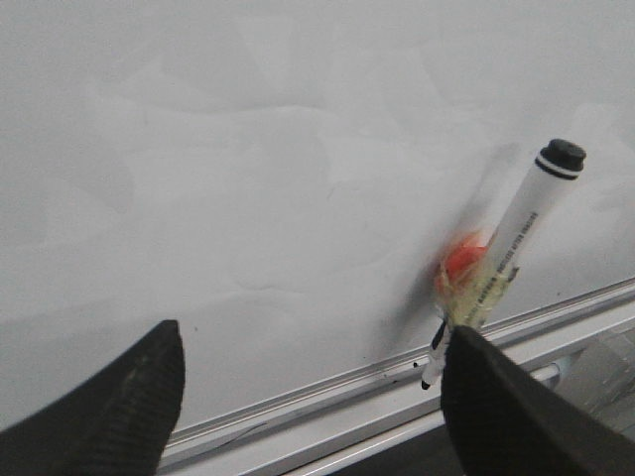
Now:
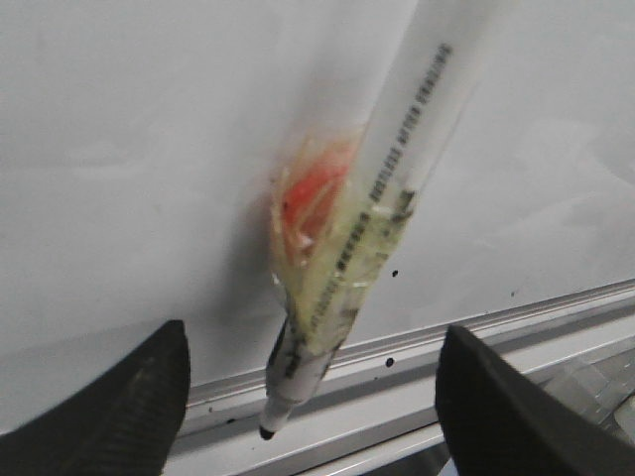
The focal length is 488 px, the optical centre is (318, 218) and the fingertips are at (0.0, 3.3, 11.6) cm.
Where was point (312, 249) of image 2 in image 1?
[464, 293]
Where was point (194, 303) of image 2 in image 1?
[389, 317]
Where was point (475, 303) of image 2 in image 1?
[535, 302]
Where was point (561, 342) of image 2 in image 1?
[594, 320]
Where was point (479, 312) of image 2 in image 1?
[537, 307]
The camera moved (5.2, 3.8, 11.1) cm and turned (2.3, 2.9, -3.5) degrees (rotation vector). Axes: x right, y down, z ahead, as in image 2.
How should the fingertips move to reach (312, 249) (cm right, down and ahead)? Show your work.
Same point in image 1: (464, 293)
Lens distortion: small
With the camera's turn undone = (464, 293) rotated by (-2.3, -2.9, 3.5) degrees = (433, 320)
Disparity in x = 433 - 312 = 121 px
Pixels from centre = 433 - 318 = 115 px
Depth = (focal length × move right - pixels from centre × move ahead) / disparity = (488 × 5.2 - 115 × 11.1) / 121 = (2537.6 - 1276.5) / 121 = 1261.1 / 121 = 10.4 cm
Right of the camera = (x - centre x) × depth / focal length = (312 - 318) × 10.4 / 488 = -0.1 cm
Down from the camera = (y - centre y) × depth / focal length = (249 - 218) × 10.4 / 488 = 0.7 cm
Offset = (right, down, depth) - fingertips = (-0.1, 0.7, 10.4) - (0.0, 3.3, 11.6) = (-0.1, -2.6, -1.2) cm
Is that point where the fingertips would close? no
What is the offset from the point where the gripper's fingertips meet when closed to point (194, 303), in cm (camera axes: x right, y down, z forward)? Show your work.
Same point in image 1: (389, 317)
Lens distortion: small
With the camera's turn undone = (389, 317) rotated by (-2.3, -2.9, 3.5) degrees = (358, 340)
Disparity in x = 358 - 194 = 164 px
Pixels from centre = 358 - 318 = 40 px
Depth = (focal length × move right - pixels from centre × move ahead) / disparity = (488 × 5.2 - 40 × 11.1) / 164 = (2537.6 - 444) / 164 = 2093.6 / 164 = 12.8 cm
Right of the camera = (x - centre x) × depth / focal length = (194 - 318) × 12.8 / 488 = -3.3 cm
Down from the camera = (y - centre y) × depth / focal length = (303 - 218) × 12.8 / 488 = 2.2 cm
Offset = (right, down, depth) - fingertips = (-3.3, 2.2, 12.8) - (0.0, 3.3, 11.6) = (-3.3, -1.1, 1.2) cm
Is that point where the fingertips would close? no
